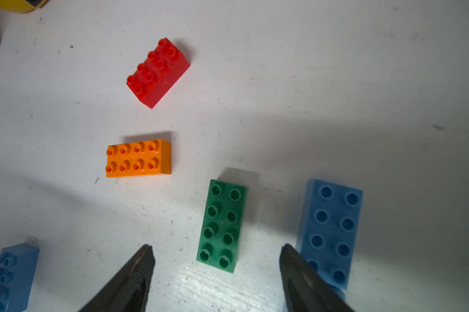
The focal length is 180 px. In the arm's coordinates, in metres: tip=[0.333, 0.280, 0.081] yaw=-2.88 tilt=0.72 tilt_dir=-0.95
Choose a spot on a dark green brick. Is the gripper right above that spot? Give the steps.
Dark green brick: pixel (222, 225)
Going straight down, the gripper lands at: (235, 233)
Offset right in the picture ≈ -0.011 m
Offset up in the picture ≈ 0.006 m
Picture right, in the arm's axes = (cos(yaw), sin(yaw)) = (cos(-2.88), sin(-2.88)) = (-0.966, -0.259)
Picture up, in the arm's axes = (-sin(yaw), cos(yaw)) = (0.259, -0.966)
Move = offset right × picture right + offset up × picture up = -0.011 × (-0.966, -0.259) + 0.006 × (0.259, -0.966) = (0.012, -0.003) m
New position = tip + move = (0.333, 0.280) + (0.012, -0.003) = (0.345, 0.277) m
Distance to move = √(0.012² + (-0.003)²) = 0.012 m
Lined up (within 0.02 m)? 0.012 < 0.02, so yes
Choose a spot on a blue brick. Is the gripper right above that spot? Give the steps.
Blue brick: pixel (330, 231)
Going straight down, the gripper lands at: (235, 233)
Offset right in the picture ≈ 0.067 m
Offset up in the picture ≈ 0.007 m
Picture right, in the arm's axes = (cos(yaw), sin(yaw)) = (cos(-2.88), sin(-2.88)) = (-0.966, -0.259)
Picture up, in the arm's axes = (-sin(yaw), cos(yaw)) = (0.259, -0.966)
Move = offset right × picture right + offset up × picture up = 0.067 × (-0.966, -0.259) + 0.007 × (0.259, -0.966) = (-0.063, -0.024) m
New position = tip + move = (0.333, 0.280) + (-0.063, -0.024) = (0.270, 0.256) m
Distance to move = √((-0.063)² + (-0.024)²) = 0.067 m
Lined up (within 0.02 m)? 0.067 ≥ 0.02, so no
